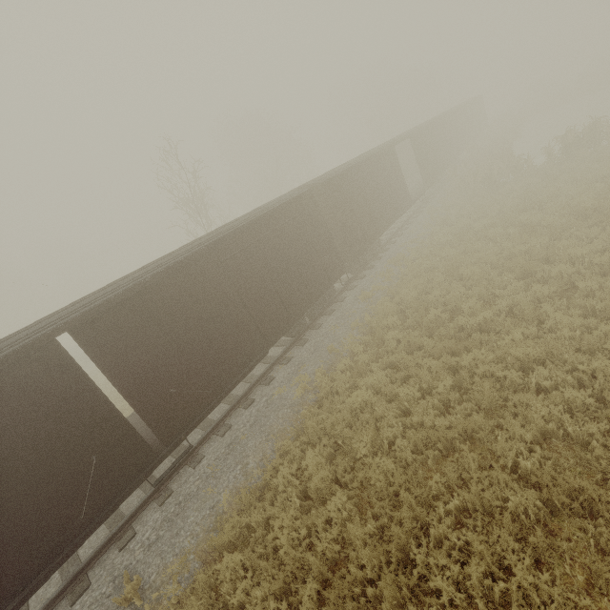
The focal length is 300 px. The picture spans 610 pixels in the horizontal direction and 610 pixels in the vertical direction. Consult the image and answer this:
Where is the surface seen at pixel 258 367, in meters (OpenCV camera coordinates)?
(-1.74, 2.34, 11.45)

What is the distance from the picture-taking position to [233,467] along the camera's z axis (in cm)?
767

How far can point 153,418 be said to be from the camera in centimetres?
698

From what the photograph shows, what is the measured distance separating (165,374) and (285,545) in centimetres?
437

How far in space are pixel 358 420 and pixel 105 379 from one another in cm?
2017

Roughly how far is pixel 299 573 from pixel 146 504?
15.0ft

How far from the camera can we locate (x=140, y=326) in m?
6.96

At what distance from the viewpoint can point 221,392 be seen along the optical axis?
8258 mm

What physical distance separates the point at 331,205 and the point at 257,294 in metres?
5.76

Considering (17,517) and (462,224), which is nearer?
(17,517)

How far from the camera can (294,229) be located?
11.0 meters

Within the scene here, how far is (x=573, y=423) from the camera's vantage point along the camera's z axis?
5.37 metres

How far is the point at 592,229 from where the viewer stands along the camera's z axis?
10078mm

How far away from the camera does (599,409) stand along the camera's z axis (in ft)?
17.9

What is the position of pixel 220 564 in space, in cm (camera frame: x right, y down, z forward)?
(-155, 477, 561)

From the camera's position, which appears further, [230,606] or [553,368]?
[553,368]

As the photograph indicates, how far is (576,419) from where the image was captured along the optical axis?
5387 millimetres

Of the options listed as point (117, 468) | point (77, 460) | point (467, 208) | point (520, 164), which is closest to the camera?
point (77, 460)

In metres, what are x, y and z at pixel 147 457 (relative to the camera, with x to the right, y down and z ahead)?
(-3.52, 3.41, 6.80)

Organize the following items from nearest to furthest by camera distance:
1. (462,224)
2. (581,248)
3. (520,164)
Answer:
1. (581,248)
2. (462,224)
3. (520,164)

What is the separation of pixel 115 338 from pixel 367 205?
1216 cm

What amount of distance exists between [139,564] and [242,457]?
2799 millimetres

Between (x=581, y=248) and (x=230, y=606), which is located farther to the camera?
(x=581, y=248)
